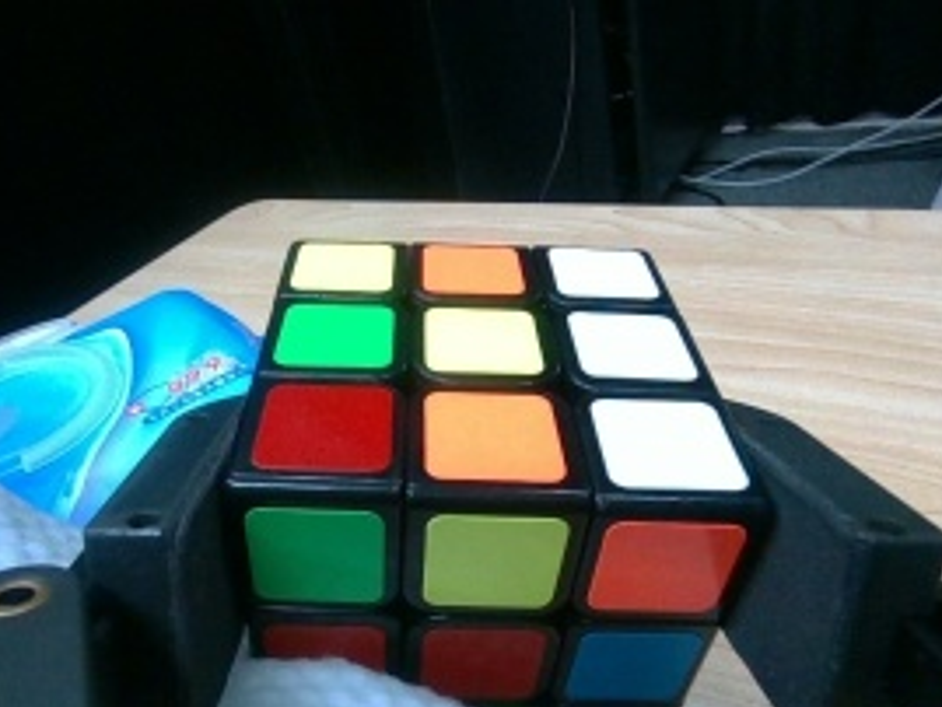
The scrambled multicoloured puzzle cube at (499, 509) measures 51 mm across.
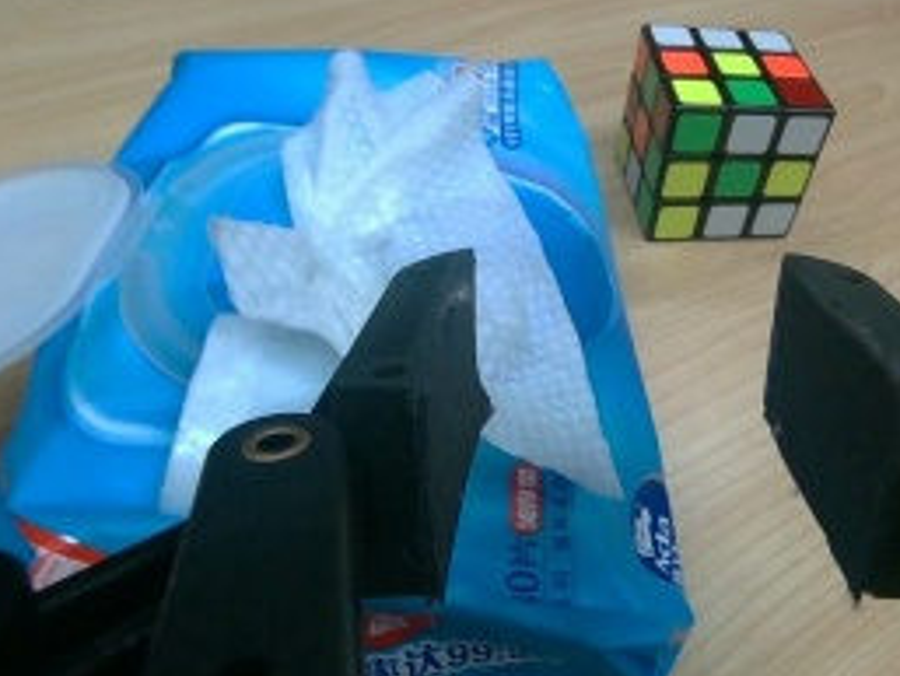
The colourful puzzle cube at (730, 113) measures 70 mm across.
